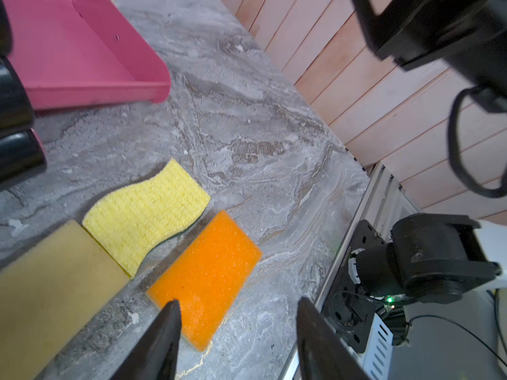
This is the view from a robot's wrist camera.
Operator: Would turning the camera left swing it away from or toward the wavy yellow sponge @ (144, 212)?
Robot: toward
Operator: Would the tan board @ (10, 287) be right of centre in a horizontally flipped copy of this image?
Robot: yes
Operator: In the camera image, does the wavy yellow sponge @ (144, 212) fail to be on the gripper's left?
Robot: no
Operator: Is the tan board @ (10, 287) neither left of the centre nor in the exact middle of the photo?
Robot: no
